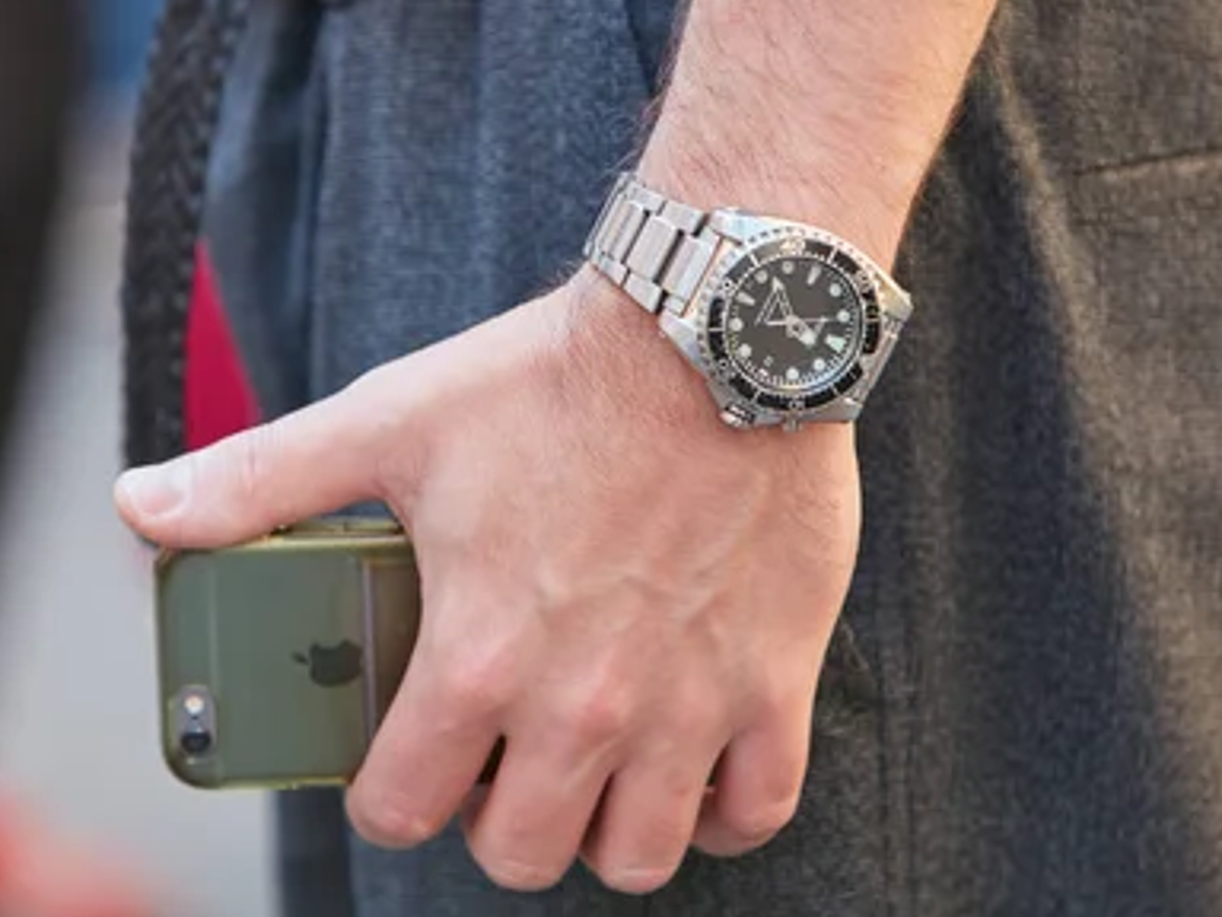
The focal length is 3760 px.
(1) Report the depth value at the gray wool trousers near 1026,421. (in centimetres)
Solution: ~93.8 cm.
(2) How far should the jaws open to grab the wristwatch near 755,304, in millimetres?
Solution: ~44 mm.
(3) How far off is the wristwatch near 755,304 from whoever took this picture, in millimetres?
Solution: ~865 mm.
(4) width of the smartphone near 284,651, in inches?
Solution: ~2.6 in.
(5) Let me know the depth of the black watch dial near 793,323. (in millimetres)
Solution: ~871 mm.
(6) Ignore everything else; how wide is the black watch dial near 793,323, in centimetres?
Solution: ~4.1 cm.
